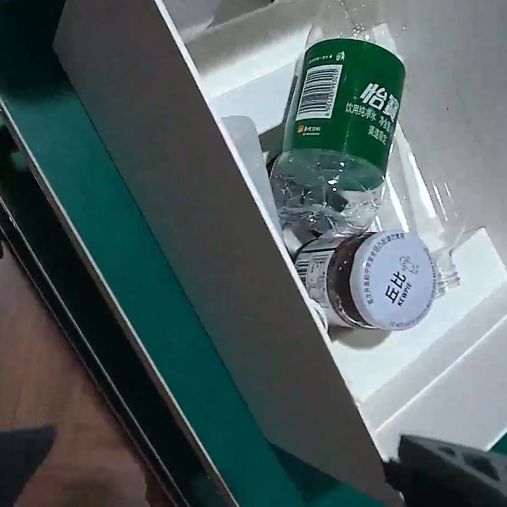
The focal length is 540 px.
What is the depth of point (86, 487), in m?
1.09
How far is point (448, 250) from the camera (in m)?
0.39
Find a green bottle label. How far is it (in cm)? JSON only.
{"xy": [344, 102], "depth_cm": 28.1}
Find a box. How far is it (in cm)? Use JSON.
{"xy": [175, 37], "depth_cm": 19.1}
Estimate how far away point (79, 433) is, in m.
1.08
